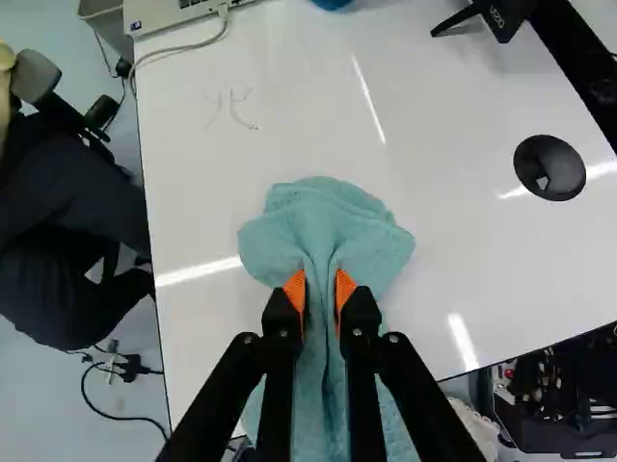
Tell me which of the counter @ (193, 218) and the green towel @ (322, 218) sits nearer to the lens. the green towel
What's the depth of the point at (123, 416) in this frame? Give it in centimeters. 94.6 centimeters
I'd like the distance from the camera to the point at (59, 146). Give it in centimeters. 50.3 centimeters
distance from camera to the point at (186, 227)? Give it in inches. 11.3 inches
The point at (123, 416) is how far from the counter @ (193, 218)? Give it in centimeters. 121.0 centimeters
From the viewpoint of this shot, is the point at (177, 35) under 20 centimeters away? no
